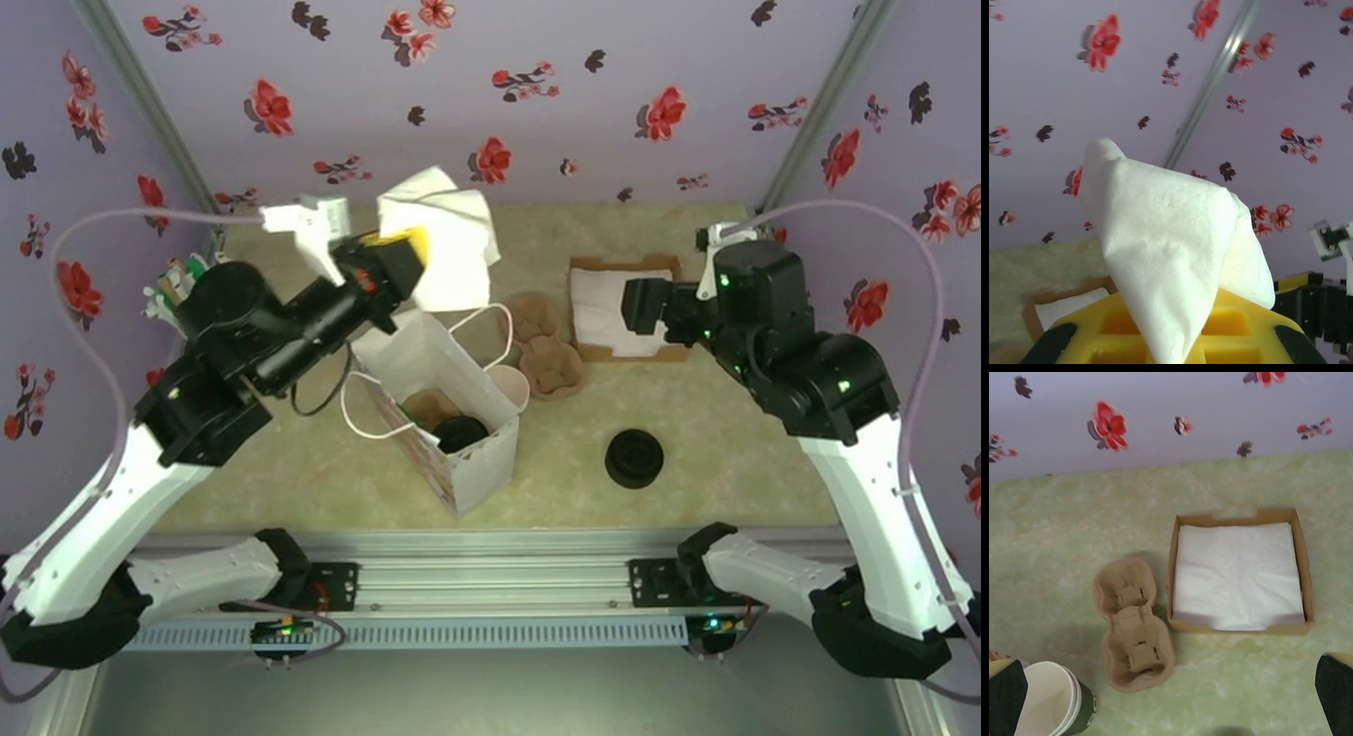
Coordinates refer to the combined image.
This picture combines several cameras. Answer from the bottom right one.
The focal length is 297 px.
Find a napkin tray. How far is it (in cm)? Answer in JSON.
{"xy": [1308, 592], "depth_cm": 43.5}
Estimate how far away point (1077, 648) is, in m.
0.50
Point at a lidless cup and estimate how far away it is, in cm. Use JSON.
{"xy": [1052, 706], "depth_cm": 43.2}
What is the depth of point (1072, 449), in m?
0.68
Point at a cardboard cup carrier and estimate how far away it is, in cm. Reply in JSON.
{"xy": [1133, 626], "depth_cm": 45.1}
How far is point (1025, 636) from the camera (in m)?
0.53
